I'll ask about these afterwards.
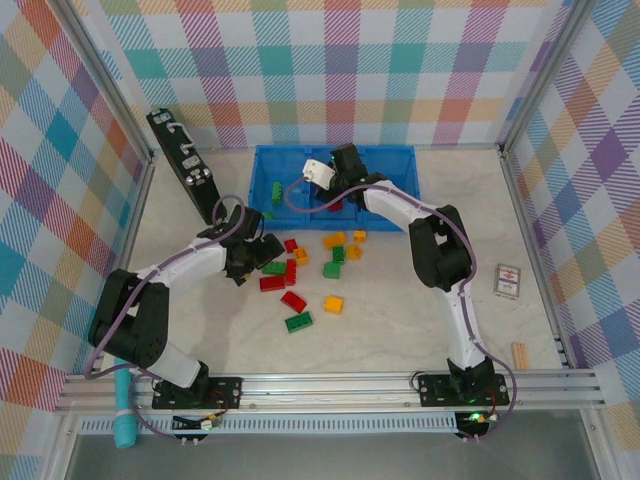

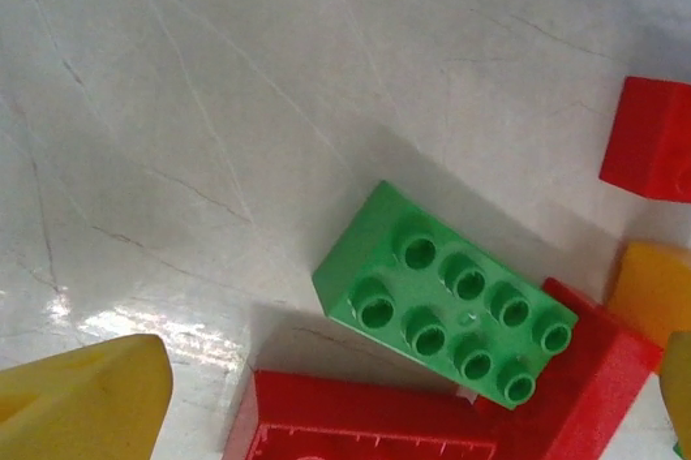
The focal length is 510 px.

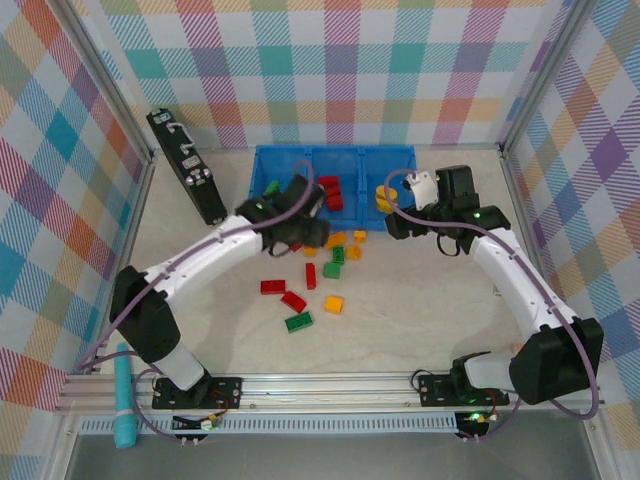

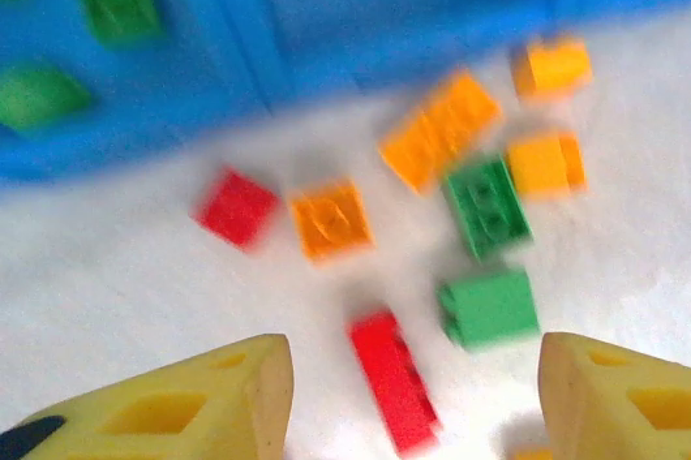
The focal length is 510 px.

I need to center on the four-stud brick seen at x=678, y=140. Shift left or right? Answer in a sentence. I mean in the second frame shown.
The answer is right.
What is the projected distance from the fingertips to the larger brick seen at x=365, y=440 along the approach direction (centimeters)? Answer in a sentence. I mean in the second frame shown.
It's 1.4 centimeters.
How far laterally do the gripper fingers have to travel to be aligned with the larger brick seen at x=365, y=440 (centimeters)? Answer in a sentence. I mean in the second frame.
I'd say 1.2 centimeters to the left.
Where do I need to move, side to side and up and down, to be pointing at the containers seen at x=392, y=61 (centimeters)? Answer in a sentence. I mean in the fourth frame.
It needs 0.9 centimeters to the left and 1.3 centimeters up.
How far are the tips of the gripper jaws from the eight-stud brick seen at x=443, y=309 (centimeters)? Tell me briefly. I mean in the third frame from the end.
roughly 3.0 centimeters
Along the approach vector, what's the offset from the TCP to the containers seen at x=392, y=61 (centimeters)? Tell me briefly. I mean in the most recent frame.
Approximately 16.5 centimeters.
